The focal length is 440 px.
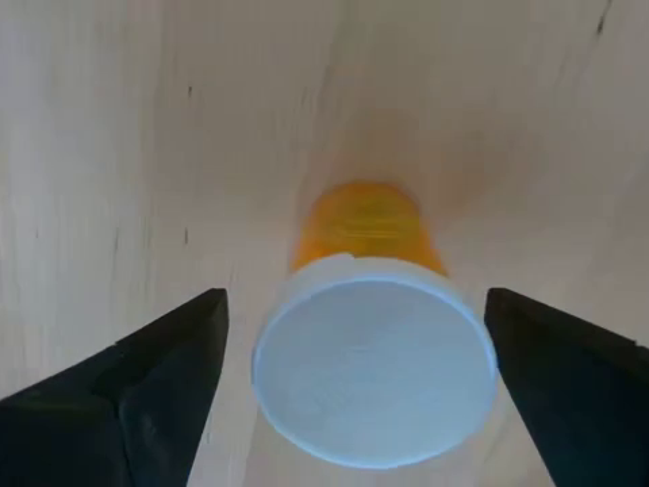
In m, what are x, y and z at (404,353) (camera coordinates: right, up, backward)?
(0.014, -0.019, -0.077)

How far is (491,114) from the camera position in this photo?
12.3cm

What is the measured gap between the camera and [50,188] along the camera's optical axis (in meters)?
0.136

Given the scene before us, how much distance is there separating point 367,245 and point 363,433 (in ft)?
0.164

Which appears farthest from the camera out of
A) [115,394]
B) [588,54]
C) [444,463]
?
[444,463]

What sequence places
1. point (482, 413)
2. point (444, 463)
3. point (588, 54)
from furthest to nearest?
1. point (444, 463)
2. point (588, 54)
3. point (482, 413)

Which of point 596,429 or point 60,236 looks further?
point 60,236

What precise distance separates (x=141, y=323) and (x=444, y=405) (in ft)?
0.376

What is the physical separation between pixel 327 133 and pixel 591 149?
75mm

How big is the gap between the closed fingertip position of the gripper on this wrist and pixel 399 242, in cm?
2.7

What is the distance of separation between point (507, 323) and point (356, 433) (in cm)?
4.2

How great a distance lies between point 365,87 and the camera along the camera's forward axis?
12.2 cm

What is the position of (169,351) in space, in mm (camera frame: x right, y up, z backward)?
(-27, -19, -76)

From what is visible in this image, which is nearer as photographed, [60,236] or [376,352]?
[376,352]

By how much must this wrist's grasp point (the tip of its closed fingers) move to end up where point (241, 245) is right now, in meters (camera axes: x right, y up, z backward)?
(-0.033, 0.017, -0.032)

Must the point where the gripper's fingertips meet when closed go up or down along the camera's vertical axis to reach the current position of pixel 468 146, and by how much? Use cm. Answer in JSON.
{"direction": "up", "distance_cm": 4.6}

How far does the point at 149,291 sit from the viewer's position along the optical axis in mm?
150

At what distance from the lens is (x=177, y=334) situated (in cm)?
8.1

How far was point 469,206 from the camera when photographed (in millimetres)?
134

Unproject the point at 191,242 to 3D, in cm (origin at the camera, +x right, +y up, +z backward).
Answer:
(-4.4, 0.0, -14.2)

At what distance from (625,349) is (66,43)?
15.0 centimetres

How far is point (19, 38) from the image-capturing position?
11.9 centimetres

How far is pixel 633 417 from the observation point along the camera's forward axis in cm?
6.6

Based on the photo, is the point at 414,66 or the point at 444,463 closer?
the point at 414,66

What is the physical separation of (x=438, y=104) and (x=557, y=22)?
0.035 metres

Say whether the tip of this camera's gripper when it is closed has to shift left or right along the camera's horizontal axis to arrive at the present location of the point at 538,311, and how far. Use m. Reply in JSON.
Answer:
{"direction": "right", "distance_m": 0.039}

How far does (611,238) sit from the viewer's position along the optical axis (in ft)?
0.448
